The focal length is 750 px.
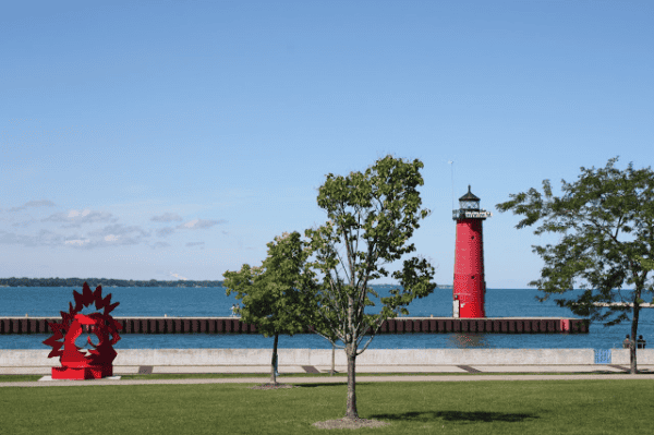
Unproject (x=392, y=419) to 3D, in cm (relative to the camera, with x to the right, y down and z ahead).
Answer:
(164, 501, 1850)

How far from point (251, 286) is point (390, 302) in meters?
12.1

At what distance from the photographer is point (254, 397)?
909 inches

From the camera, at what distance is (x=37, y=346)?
70188 mm

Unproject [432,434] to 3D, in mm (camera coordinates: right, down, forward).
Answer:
(2272, 4685, 16094)

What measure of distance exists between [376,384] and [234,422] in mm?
10305

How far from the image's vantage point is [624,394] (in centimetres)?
2325

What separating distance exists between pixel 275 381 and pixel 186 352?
34.1ft

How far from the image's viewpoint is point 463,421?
17969 millimetres

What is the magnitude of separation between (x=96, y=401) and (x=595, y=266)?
22268mm

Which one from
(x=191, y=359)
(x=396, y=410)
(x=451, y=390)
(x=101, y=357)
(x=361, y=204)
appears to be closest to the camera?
(x=361, y=204)

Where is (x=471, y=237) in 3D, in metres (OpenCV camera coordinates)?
(14.33, 1.95, 73.94)

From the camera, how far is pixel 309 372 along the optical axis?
112 ft

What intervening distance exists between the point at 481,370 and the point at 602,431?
17472 millimetres

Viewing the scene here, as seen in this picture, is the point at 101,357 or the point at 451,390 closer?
the point at 451,390

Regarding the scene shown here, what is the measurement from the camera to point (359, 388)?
25.5 metres

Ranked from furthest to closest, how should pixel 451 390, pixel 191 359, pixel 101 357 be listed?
pixel 191 359, pixel 101 357, pixel 451 390

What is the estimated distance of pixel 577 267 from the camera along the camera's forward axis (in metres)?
32.3

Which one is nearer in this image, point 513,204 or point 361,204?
point 361,204

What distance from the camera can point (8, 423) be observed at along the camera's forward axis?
17531 mm

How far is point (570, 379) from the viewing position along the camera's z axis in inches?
1123

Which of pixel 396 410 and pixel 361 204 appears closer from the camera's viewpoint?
pixel 361 204

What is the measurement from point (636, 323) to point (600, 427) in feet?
62.2
